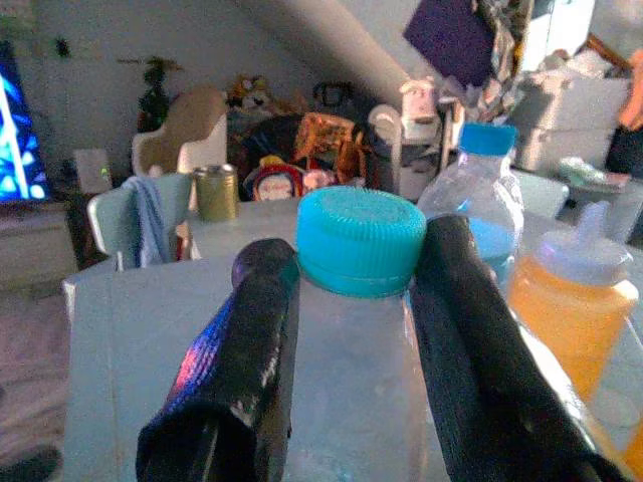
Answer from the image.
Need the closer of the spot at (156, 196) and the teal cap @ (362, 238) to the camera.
the teal cap @ (362, 238)

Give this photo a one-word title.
Bottles

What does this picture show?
A gripper with two dark fingers is around a clear bottle with a teal cap at a table, with other bottles nearby and a cluttered room behind.

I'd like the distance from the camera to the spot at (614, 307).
~0.213m

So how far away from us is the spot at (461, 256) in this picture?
~0.083m

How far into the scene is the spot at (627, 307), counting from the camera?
~0.216m

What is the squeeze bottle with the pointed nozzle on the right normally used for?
It is used for squeezing out a liquid such as a sauce in a controlled way.

